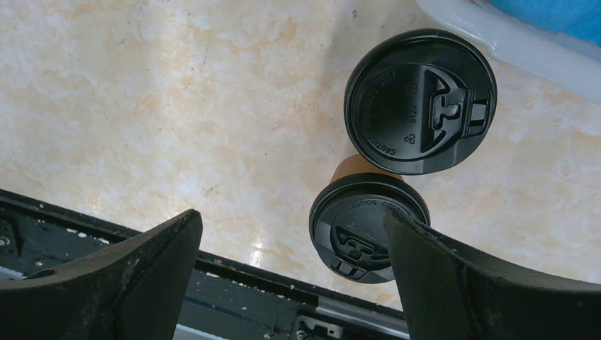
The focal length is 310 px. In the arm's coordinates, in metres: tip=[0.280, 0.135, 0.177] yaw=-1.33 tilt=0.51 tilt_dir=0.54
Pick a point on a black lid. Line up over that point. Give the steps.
Black lid: pixel (420, 95)
Where the gripper would land: (322, 130)
Offset right in the picture ≈ 0.065 m
Offset up in the picture ≈ 0.050 m
Picture right, in the arm's axes = (cos(yaw), sin(yaw)) = (cos(-1.33), sin(-1.33)) = (0.238, -0.971)
Picture up, in the arm's axes = (-sin(yaw), cos(yaw)) = (0.971, 0.238)
Move = offset right × picture right + offset up × picture up = 0.065 × (0.238, -0.971) + 0.050 × (0.971, 0.238) = (0.064, -0.051) m
New position = tip + move = (0.280, 0.135) + (0.064, -0.051) = (0.344, 0.084) m
Length of the move = √(0.064² + (-0.051)²) = 0.082 m
Lined up to begin with (within 0.02 m)? 0.082 ≥ 0.02, so no
